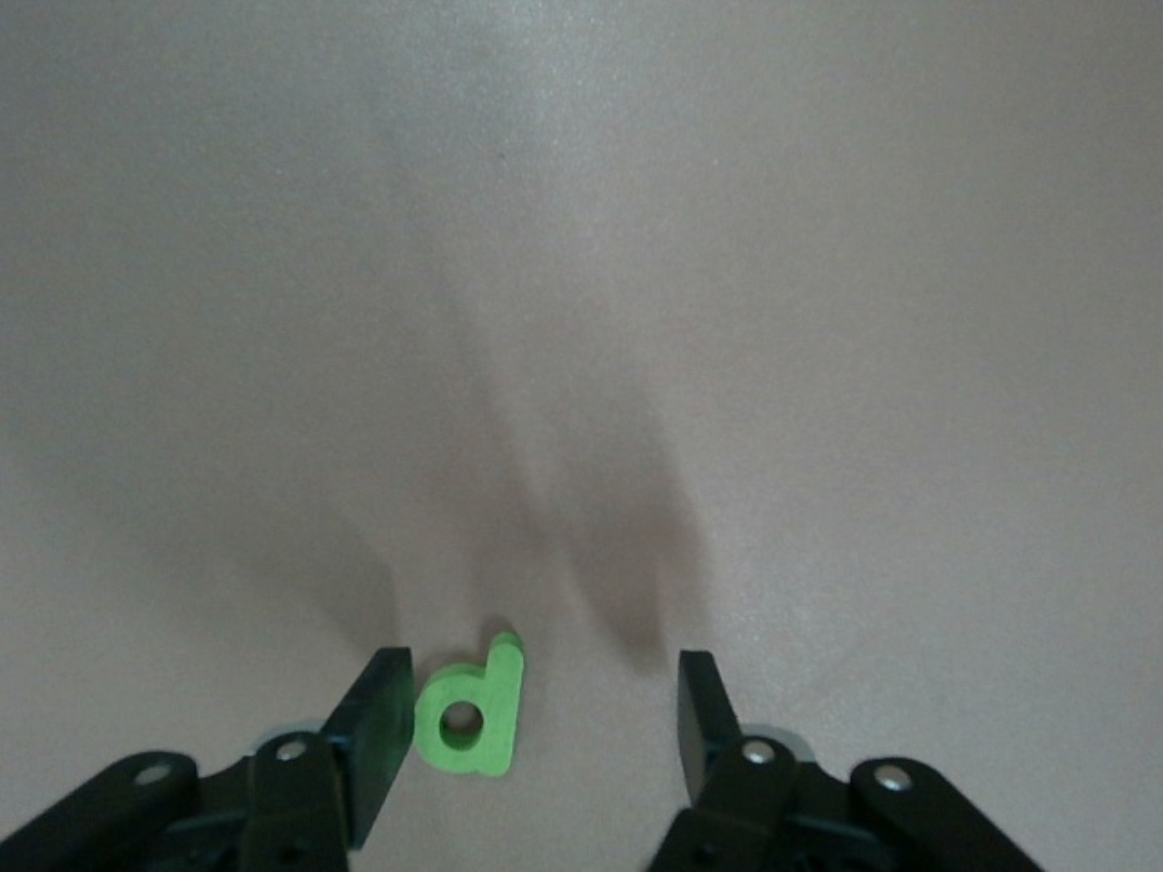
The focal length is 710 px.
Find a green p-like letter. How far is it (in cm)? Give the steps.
Pixel: (491, 685)
Opposite edges: (421, 695), (517, 707)
Size in the image = √((517 − 421)² + (707 − 695)²) = 97 px
Physical size ≈ 2.2 cm
Depth = focal length × physical size ÷ size in the image = 710 × 2.2 ÷ 97 = 16.1 cm
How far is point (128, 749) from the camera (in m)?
0.167
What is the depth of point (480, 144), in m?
0.162
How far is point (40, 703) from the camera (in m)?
0.166
